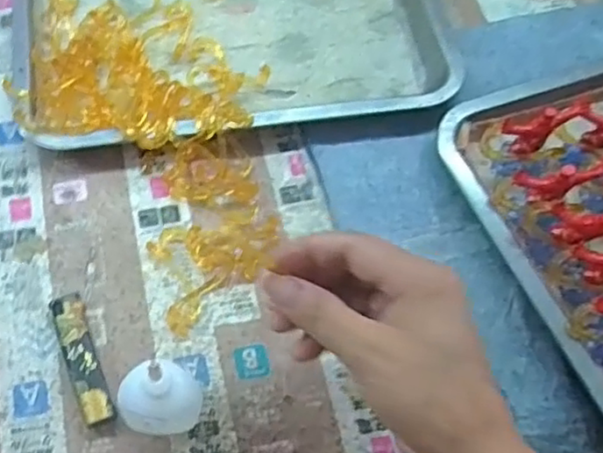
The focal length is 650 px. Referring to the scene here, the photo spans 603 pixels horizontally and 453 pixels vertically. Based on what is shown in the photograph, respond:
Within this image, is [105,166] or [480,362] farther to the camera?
[105,166]

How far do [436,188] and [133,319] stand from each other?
218mm

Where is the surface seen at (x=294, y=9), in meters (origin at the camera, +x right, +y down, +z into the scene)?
(-0.008, -0.166, 0.515)

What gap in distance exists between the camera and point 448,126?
0.460 m

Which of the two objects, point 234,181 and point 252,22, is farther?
point 252,22

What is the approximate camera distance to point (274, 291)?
334 mm

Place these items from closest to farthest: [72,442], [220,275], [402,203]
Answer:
[72,442]
[220,275]
[402,203]

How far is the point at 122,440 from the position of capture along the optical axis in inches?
14.02

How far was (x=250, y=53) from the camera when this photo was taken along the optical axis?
1.608 ft

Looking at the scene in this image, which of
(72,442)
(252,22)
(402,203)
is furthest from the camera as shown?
(252,22)

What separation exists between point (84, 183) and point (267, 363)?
17.1cm

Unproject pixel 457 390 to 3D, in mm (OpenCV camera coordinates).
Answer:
(63, 70, 296)

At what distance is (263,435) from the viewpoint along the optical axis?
0.373 metres

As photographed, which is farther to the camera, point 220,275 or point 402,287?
point 220,275

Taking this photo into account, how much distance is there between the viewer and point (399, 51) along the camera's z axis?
511mm

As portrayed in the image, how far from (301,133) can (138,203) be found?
0.124 metres

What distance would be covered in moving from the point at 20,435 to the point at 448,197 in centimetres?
30.8

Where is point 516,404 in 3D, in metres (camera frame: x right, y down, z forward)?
(0.117, 0.101, 0.403)

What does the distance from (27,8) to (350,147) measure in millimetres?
260

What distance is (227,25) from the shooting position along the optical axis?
0.498 metres

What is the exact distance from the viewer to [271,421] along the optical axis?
37.7 cm

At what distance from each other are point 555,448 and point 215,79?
0.310 metres

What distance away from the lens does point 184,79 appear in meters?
0.465
